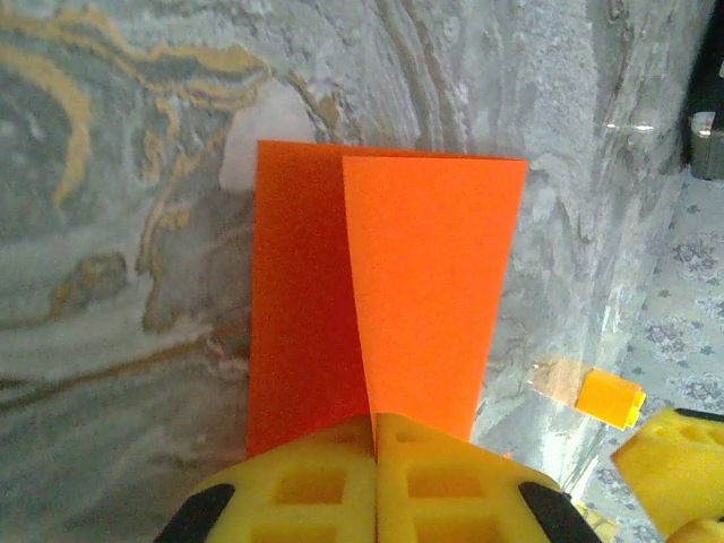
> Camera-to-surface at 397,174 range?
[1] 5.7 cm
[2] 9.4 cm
[2] 9.4 cm
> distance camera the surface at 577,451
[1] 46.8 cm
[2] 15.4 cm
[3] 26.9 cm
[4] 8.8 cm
[1] 46.8 cm
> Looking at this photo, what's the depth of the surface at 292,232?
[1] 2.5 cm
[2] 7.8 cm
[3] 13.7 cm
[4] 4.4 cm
[2] 7.8 cm
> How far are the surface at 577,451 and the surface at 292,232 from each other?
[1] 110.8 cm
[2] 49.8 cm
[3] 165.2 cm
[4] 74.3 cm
[2] 49.8 cm
